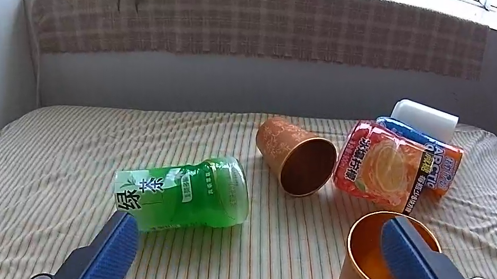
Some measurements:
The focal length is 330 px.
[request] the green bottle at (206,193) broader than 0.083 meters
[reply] no
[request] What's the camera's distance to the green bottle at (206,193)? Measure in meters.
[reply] 0.273 meters
